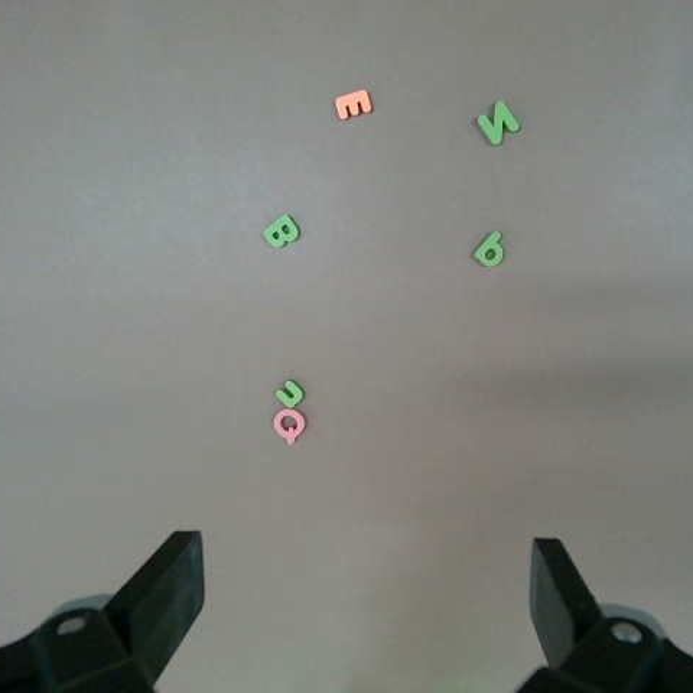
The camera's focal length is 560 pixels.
Input: Check the distance from my fingertips to the small green b-like letter at [490, 253]. I need it in centimeters.
Output: 44.3
